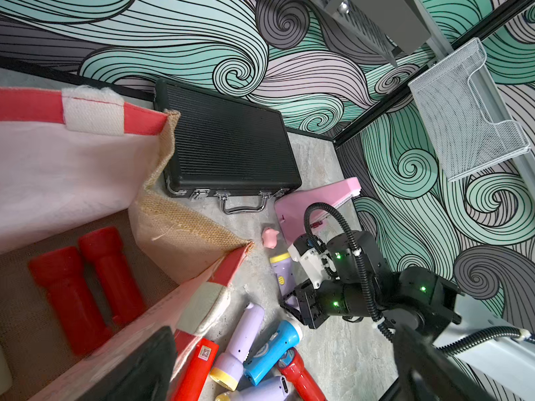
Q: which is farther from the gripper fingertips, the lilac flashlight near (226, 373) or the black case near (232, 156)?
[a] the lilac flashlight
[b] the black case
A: b
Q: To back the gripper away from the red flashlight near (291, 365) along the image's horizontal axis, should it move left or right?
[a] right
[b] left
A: b
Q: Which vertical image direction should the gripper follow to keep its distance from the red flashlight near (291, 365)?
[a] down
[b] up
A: b
